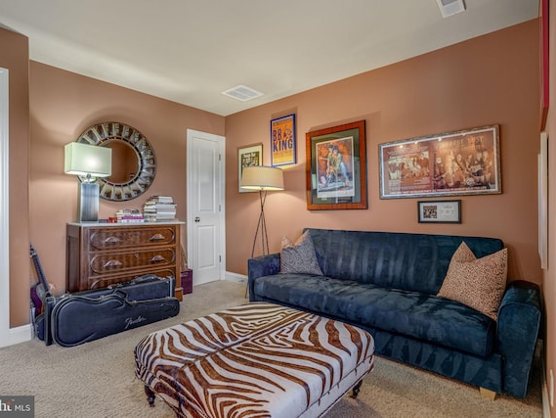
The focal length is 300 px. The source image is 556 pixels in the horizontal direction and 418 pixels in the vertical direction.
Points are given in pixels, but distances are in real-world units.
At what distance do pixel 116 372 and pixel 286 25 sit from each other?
288cm

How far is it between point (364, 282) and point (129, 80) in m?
3.43

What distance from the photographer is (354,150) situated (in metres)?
3.37

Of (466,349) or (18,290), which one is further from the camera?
(18,290)

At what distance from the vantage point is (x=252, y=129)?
4.45 meters

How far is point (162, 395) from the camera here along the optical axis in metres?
1.39

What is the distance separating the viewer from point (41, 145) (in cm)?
313

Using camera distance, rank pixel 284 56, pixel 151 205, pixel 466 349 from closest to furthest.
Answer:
pixel 466 349, pixel 284 56, pixel 151 205

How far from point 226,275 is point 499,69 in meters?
4.10

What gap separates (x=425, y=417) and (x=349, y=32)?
9.11 feet

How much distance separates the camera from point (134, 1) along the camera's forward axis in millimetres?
2189

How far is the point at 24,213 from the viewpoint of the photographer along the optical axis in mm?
2628

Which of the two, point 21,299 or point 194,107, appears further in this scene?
point 194,107

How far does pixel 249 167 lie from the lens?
12.0 feet

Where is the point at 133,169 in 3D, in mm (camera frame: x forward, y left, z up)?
(3786, 1792, 485)

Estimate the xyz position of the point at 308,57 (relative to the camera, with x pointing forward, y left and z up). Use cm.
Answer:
(300, -30, 149)

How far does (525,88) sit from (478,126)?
1.29 feet

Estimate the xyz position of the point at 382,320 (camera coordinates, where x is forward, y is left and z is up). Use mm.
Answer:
(2159, -742, -790)

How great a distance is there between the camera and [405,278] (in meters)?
2.66

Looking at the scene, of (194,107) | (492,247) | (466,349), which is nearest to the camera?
(466,349)

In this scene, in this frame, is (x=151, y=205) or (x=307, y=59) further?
(x=151, y=205)

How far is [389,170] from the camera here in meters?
3.11

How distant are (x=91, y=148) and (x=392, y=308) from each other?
3.18 m
